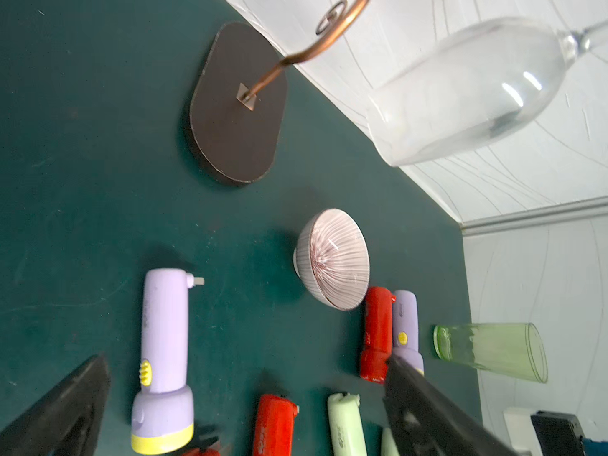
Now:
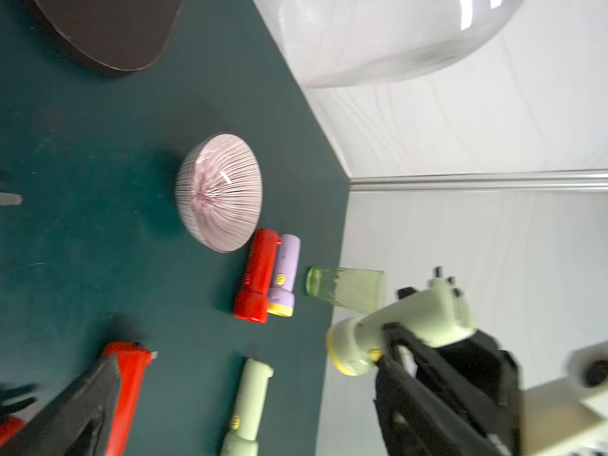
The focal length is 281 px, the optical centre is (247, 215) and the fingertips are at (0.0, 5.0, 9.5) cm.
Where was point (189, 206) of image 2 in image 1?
[310, 272]
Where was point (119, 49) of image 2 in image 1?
[247, 167]
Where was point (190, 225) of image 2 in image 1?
[313, 288]
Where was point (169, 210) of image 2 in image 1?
[291, 278]
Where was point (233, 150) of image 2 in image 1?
[336, 220]
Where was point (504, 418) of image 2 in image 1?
out of view
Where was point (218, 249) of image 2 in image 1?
[339, 307]
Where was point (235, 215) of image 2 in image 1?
[346, 276]
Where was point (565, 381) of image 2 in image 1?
out of view
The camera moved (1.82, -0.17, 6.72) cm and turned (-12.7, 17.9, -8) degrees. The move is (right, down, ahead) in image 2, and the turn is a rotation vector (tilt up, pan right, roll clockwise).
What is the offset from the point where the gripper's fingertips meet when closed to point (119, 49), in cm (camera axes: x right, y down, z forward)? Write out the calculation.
In image 1: (247, 167)
Lens distortion: small
With the camera's turn undone = (247, 167) rotated by (12.7, -17.9, 8) degrees = (165, 89)
Shift in x = 165 - 119 = 46 px
Pixels from centre = 165 - 247 = -82 px
Depth = (focal length * move right - pixels from centre * move ahead) / shift = (281 * 1.82 - (-82) * 6.72) / 46 = (511.42 - (-551.04)) / 46 = 1062.46 / 46 = 23.1 cm
Right of the camera ≈ -10.5 cm
Down from the camera ≈ -12.8 cm
Offset = (right, down, depth) - fingertips = (-10.5, -12.8, 23.1) - (0.0, 5.0, 9.5) = (-10.5, -17.8, 13.6) cm
Is that point where the fingertips would close? no
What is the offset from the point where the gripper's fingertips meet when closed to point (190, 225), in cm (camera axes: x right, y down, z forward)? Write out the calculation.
In image 1: (313, 288)
Lens distortion: small
With the camera's turn undone = (313, 288) rotated by (12.7, -17.9, 8) degrees = (217, 225)
Shift in x = 217 - 190 = 27 px
Pixels from centre = 217 - 247 = -30 px
Depth = (focal length * move right - pixels from centre * move ahead) / shift = (281 * 1.82 - (-30) * 6.72) / 27 = (511.42 - (-201.6)) / 27 = 713.02 / 27 = 26.4 cm
Right of the camera = (x - centre x) * depth / focal length = (190 - 247) * 26.4 / 281 = -5.4 cm
Down from the camera = (y - centre y) * depth / focal length = (225 - 215) * 26.4 / 281 = 0.9 cm
Offset = (right, down, depth) - fingertips = (-5.4, 0.9, 26.4) - (0.0, 5.0, 9.5) = (-5.4, -4.1, 16.9) cm
Is that point where the fingertips would close? no
